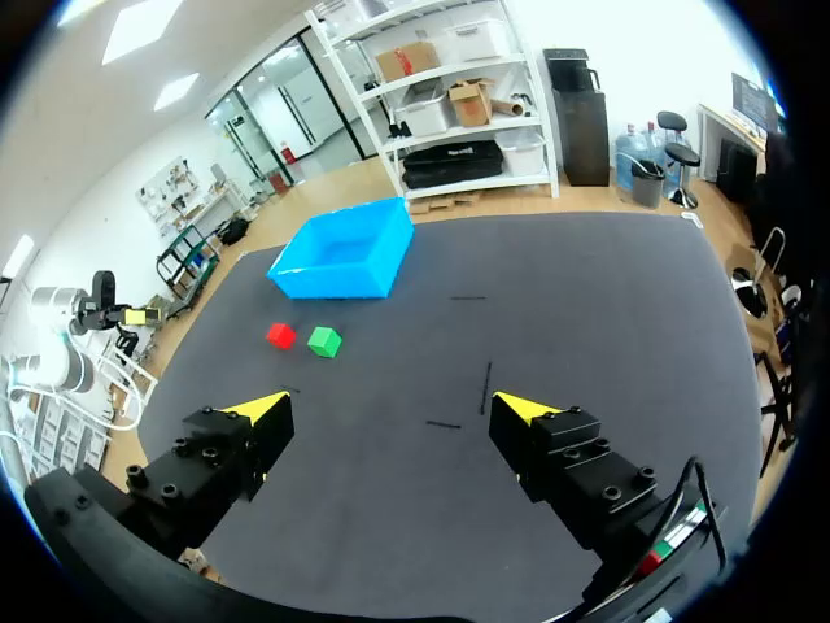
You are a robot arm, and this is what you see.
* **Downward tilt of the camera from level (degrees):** 46 deg
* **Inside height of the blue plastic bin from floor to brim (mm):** 73 mm
